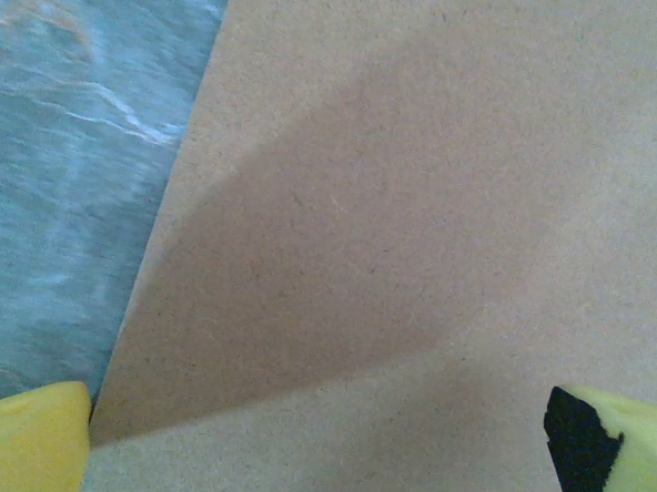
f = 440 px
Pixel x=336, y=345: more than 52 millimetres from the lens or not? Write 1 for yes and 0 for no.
1

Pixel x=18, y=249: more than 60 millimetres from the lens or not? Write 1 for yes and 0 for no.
1

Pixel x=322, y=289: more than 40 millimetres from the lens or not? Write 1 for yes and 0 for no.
1

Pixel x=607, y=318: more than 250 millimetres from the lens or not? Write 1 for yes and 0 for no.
0

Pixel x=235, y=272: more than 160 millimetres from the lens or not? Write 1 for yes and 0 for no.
0

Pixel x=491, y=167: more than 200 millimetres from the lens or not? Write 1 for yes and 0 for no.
0

